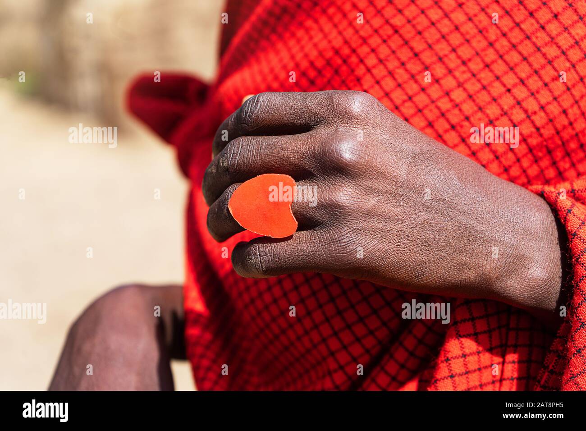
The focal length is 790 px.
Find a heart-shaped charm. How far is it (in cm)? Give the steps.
Location: (265, 205)
Opposite edges: (232, 194), (296, 220)
Span in pixels = sqrt((296 - 232)^2 + (220 - 194)^2) = 69 px
Real span: about 3.0 cm
Depth = focal length * real span / span in pixels = 790 * 3.0 / 69 = 34.3 cm
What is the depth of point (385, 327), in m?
0.391
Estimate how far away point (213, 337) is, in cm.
46.4
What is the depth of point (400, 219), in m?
0.339
